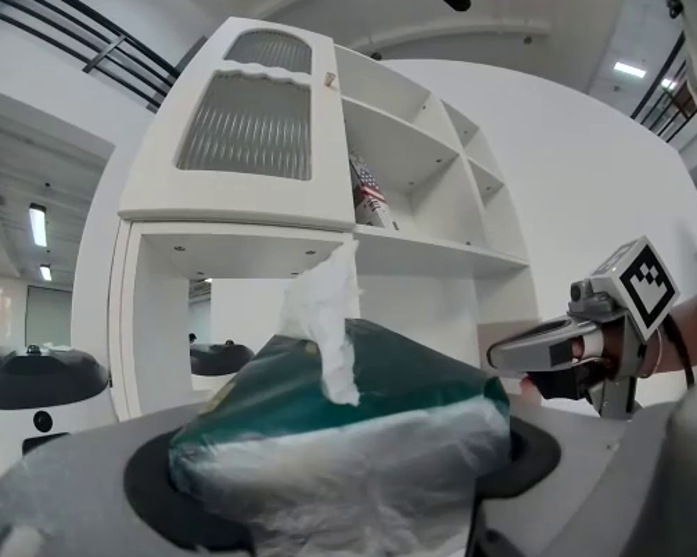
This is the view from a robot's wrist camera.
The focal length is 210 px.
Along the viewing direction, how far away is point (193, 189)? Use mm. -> That's 202 mm.
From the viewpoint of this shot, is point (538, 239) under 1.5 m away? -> yes
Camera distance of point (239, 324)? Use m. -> Roughly 1.308 m.
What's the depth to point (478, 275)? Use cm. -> It's roughly 70.0 cm from the lens.
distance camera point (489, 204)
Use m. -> Around 0.721 m.
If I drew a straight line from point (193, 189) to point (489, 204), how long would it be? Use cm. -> approx 91.7 cm
